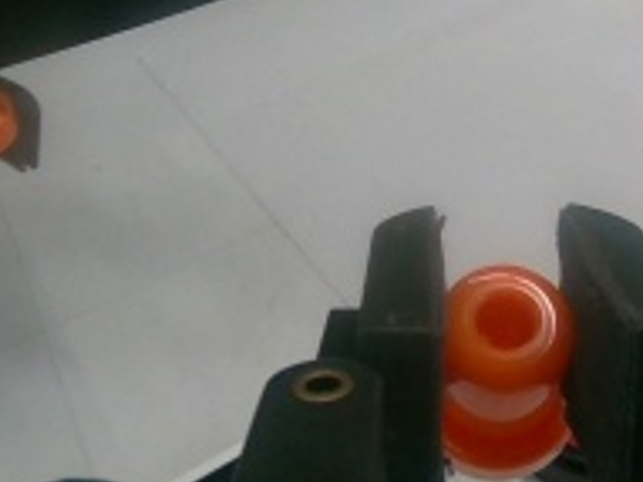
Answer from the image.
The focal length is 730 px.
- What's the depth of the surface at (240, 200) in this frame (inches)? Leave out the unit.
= 12.5
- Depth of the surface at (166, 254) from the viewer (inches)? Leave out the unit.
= 11.8
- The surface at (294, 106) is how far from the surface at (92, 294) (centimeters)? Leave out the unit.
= 13.9
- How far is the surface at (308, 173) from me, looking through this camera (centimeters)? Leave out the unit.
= 32.3
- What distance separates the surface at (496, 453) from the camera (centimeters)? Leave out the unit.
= 9.1
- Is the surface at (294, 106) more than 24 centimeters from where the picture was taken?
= yep
